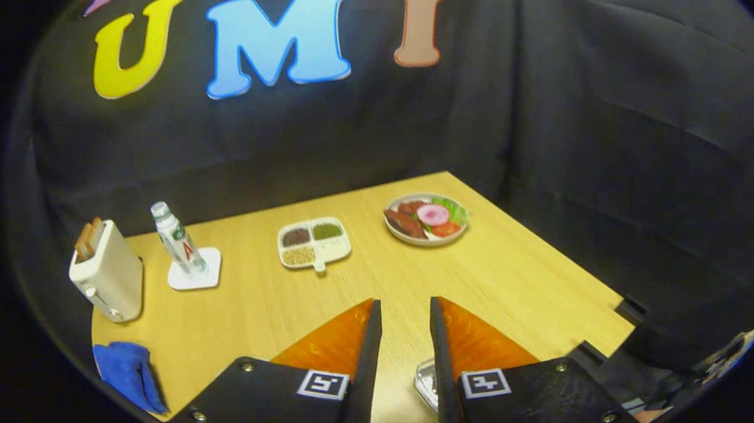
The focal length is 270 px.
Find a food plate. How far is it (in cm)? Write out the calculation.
Location: (424, 216)
Endpoints: (385, 219), (468, 219)
Size in the image = 468 - 385 = 83 px
Actual size ≈ 20.4 cm
Depth = focal length × actual size / size in the image = 270 × 20.4 / 83 = 66.4 cm
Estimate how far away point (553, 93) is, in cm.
74.5
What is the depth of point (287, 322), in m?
0.368
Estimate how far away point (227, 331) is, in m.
0.309
